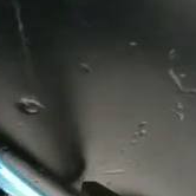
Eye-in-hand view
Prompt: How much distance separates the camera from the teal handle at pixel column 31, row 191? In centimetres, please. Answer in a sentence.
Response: Relative to the camera, the teal handle at pixel column 31, row 191 sits at a depth of 9.7cm.

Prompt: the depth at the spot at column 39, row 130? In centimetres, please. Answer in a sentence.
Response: Looking through the camera, the spot at column 39, row 130 is about 9.2cm away.

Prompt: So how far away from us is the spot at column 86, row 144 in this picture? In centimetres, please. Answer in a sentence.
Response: Seen from the camera, the spot at column 86, row 144 lies at a depth of 9.8cm.

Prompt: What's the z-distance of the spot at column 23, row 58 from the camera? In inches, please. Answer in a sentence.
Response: The spot at column 23, row 58 lies at roughly 3.2in from the camera.

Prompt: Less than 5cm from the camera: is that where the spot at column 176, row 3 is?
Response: No.

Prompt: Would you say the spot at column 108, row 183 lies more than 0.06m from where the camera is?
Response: Yes.

